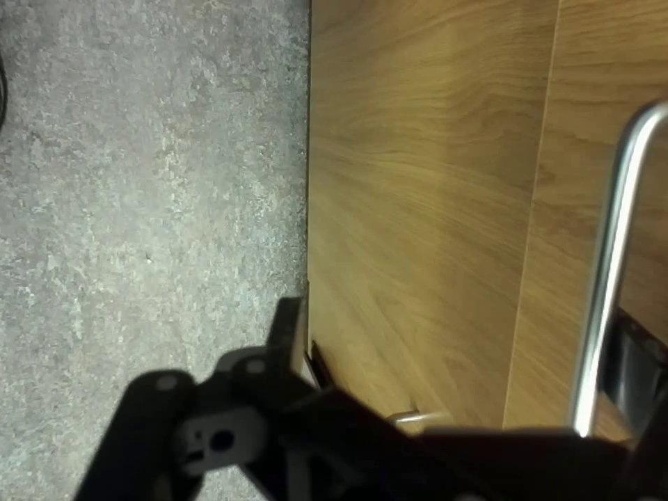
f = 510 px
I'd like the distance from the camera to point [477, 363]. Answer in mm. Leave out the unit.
311
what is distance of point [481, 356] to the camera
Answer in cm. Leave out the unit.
30.5
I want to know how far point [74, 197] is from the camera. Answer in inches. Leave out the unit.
31.5
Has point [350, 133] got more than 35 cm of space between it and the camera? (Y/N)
Y
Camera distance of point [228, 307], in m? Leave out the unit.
0.911
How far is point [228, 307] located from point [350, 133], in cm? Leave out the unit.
47.2
